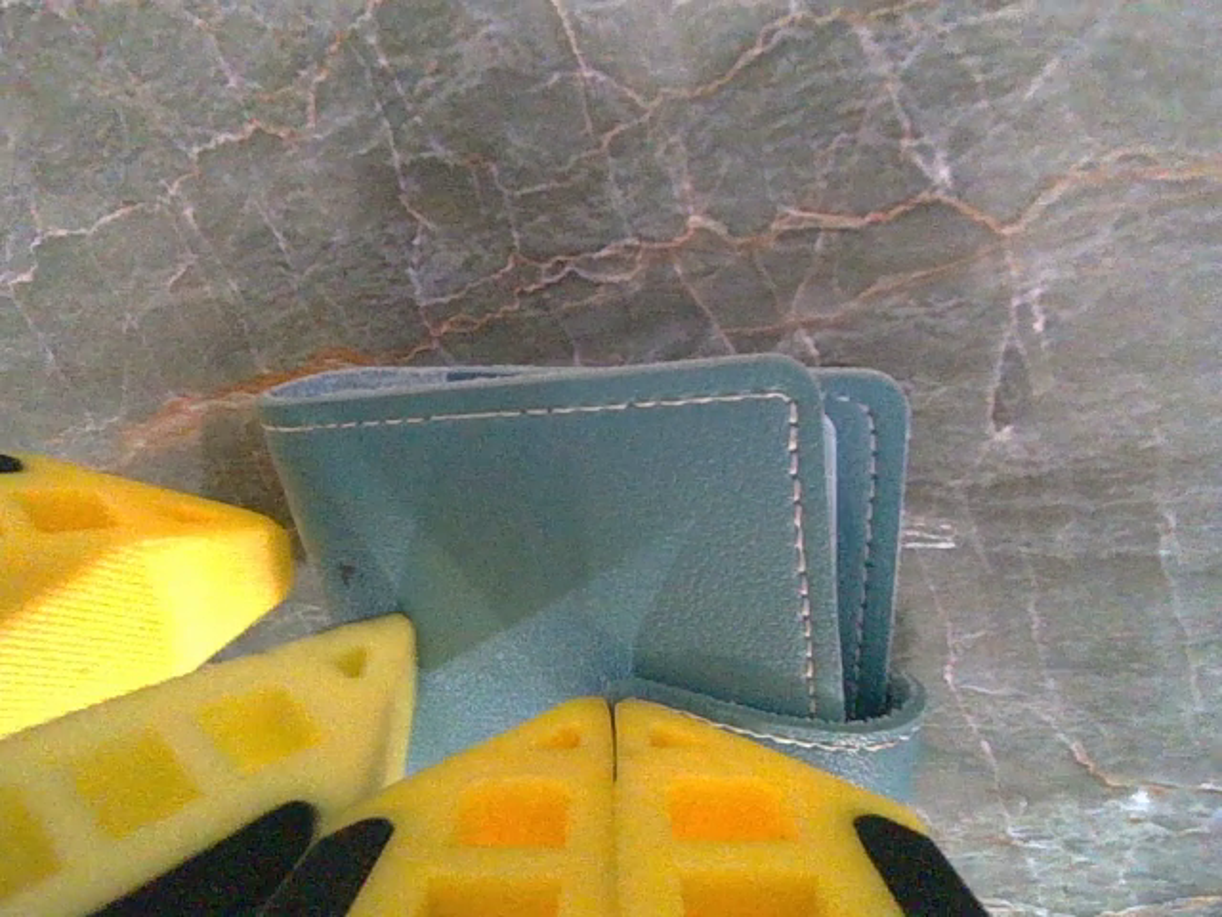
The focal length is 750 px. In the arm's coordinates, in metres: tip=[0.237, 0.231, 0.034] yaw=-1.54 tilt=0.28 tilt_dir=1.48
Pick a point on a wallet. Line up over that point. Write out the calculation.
Wallet: pixel (669, 533)
Going straight down, the gripper lands at: (659, 633)
Gap right in the picture ≈ 0.005 m
Gap up in the picture ≈ 0.028 m
Picture right, in the arm's axes = (cos(yaw), sin(yaw)) = (cos(-1.54), sin(-1.54)) = (0.031, -1.000)
Picture up, in the arm's axes = (-sin(yaw), cos(yaw)) = (1.000, 0.031)
Move = gap right × picture right + gap up × picture up = 0.005 × (0.031, -1.000) + 0.028 × (1.000, 0.031) = (0.028, -0.004) m
New position = tip + move = (0.237, 0.231) + (0.028, -0.004) = (0.265, 0.227) m
Length of the move = √(0.028² + (-0.004)²) = 0.028 m
Lined up before the move (within 0.02 m)? 0.028 ≥ 0.02, so no
